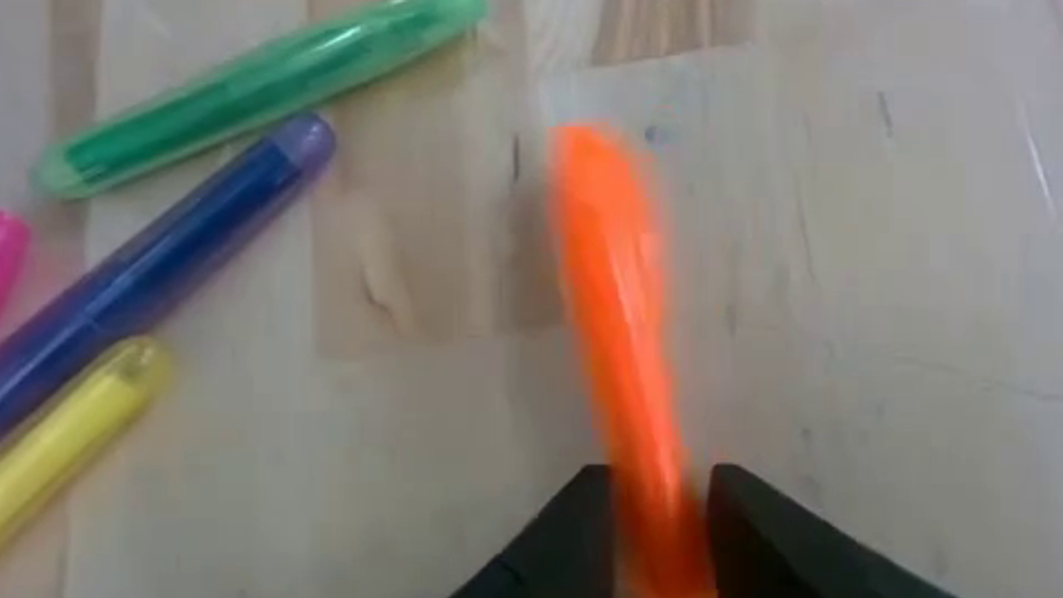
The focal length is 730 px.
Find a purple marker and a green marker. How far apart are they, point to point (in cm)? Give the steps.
Purple marker: at (130, 285), depth ≈ 12.2 cm
Green marker: at (263, 85), depth ≈ 13.1 cm
Offset in the image plane ≈ 4.2 cm
Depth offset = 13.1 - 12.2 = 0.9 cm
Total distance = √(offset in the image plane² + depth offset²) = √(4.2² + 0.9²) = 4.3 cm
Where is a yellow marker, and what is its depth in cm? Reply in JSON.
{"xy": [21, 485], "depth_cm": 11.5}
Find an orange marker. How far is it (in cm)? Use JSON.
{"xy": [630, 396], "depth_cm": 10.7}
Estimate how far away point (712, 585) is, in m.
0.108
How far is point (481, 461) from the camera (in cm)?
11.5
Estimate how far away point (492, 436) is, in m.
0.115
